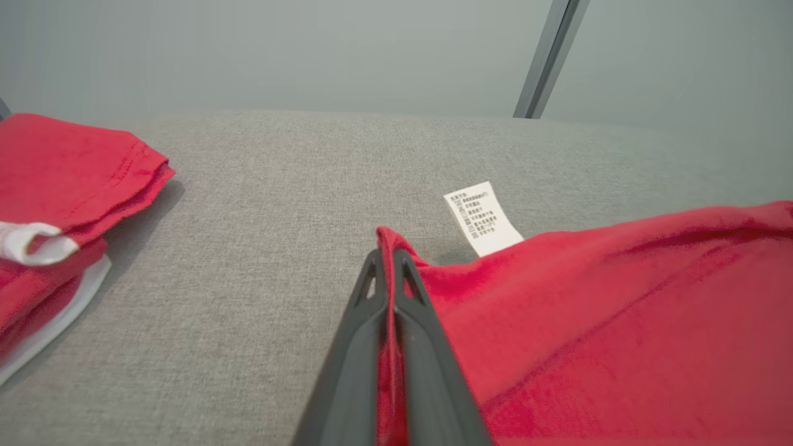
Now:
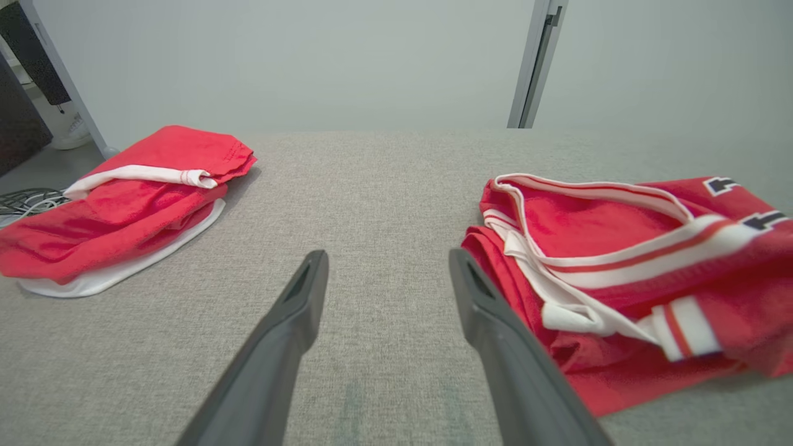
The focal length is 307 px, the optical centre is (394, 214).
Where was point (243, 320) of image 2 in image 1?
out of view
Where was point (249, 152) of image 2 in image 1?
[159, 162]
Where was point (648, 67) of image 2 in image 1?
[677, 60]
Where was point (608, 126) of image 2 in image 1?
[621, 122]
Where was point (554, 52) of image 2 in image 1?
[579, 31]
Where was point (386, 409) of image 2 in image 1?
out of view
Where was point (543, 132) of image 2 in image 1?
[587, 142]
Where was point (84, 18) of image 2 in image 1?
out of view
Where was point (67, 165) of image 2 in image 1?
out of view
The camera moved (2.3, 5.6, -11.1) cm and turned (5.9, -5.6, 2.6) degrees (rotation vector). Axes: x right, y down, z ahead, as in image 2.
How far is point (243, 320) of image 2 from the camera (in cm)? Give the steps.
Same point in image 1: out of view, so can't triangulate
Depth ~ 17.8 cm
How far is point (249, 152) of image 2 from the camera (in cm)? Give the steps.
Same point in image 1: (159, 162)
Lens distortion: small
Without the rotation = (159, 162) rotated by (-5.9, 5.6, -2.6) degrees = (204, 206)
Parallax in y = 206 - 152 = 54 px
Pixels from centre = 206 - 214 = -8 px
Depth = (focal length * move down - pixels from centre * move ahead) / parallax = (307 * 5.6 - (-8) * (-11.1)) / 54 = (1719.2 - 88.8) / 54 = 1630.4 / 54 = 30.2 cm
